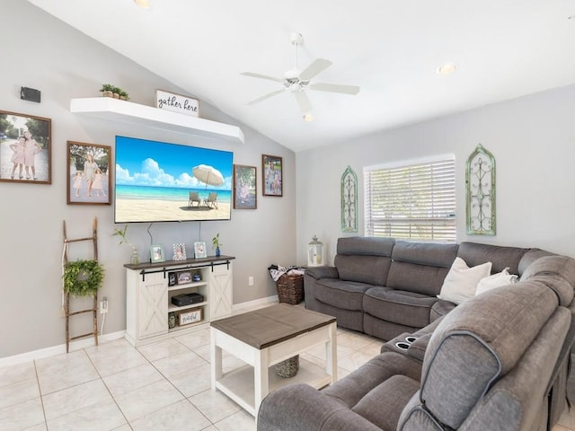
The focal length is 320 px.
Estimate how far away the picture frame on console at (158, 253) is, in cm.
365.2
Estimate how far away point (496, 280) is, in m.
2.475
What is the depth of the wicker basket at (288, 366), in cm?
240.8
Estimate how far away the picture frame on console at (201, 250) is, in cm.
405.5
